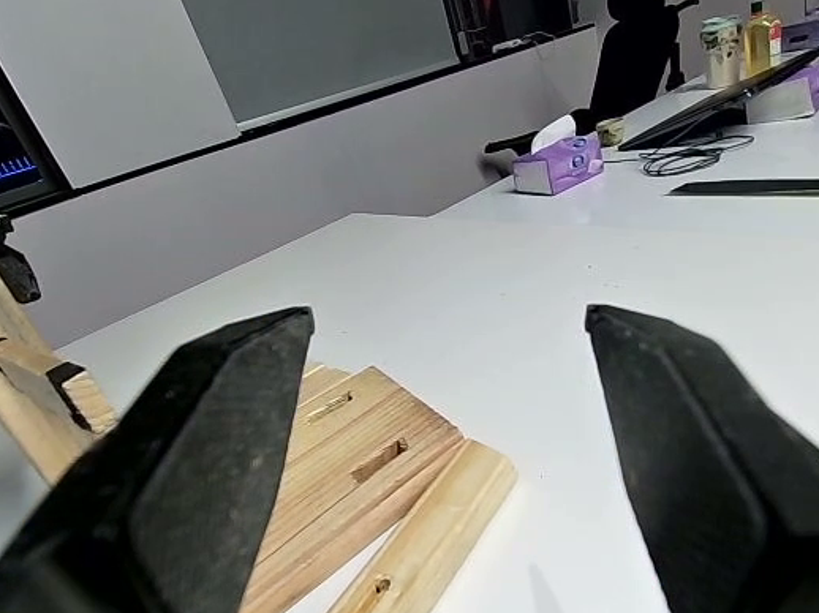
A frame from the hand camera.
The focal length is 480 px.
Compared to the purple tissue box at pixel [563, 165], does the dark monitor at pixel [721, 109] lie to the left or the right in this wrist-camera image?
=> right
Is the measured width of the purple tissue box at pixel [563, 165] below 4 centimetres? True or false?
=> false
